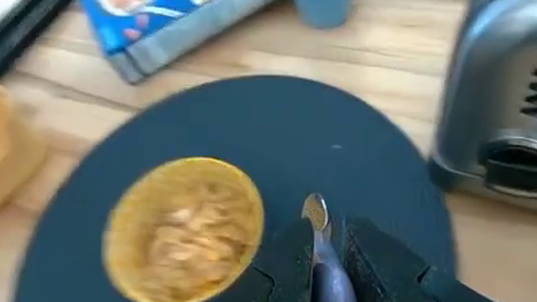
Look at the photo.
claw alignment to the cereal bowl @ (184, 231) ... left 9.0 cm, down 11.2 cm
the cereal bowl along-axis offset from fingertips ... 18.6 cm
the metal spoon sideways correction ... left 0.3 cm
